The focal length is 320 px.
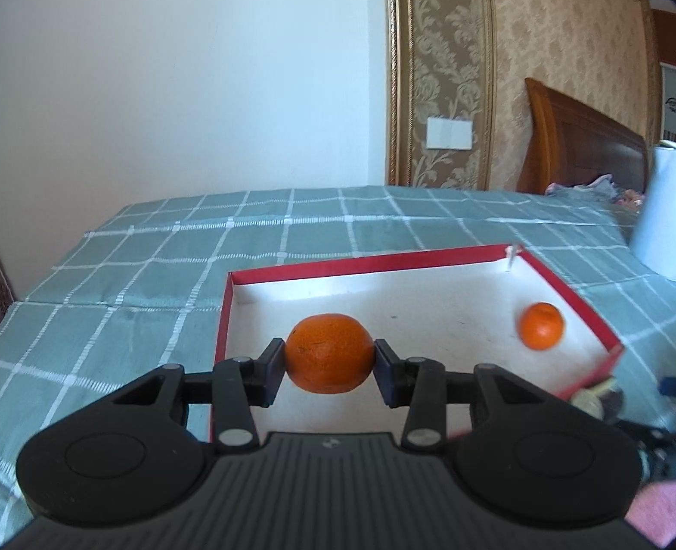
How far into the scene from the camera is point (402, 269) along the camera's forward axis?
1.039ft

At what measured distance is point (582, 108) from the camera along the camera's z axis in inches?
39.35

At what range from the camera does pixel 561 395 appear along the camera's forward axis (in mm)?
162

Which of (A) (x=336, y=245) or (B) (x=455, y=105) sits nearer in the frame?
(A) (x=336, y=245)

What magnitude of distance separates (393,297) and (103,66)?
850mm

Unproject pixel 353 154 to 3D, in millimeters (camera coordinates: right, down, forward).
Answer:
(45, -340, 867)

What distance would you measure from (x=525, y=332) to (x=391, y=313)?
123 mm

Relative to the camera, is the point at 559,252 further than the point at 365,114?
No

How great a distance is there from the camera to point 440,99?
2.557 feet

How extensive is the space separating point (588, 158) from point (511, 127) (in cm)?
51.3

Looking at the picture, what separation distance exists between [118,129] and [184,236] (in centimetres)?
47.3

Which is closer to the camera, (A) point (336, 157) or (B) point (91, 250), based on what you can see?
(B) point (91, 250)

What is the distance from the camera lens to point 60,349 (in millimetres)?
221

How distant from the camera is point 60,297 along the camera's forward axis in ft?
0.95

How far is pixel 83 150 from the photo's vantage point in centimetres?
58.6

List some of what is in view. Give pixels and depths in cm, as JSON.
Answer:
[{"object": "red box", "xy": [571, 292], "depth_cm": 25.9}]

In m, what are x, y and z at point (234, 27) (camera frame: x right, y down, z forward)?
(-0.252, -0.606, 0.586)

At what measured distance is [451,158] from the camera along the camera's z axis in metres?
0.88
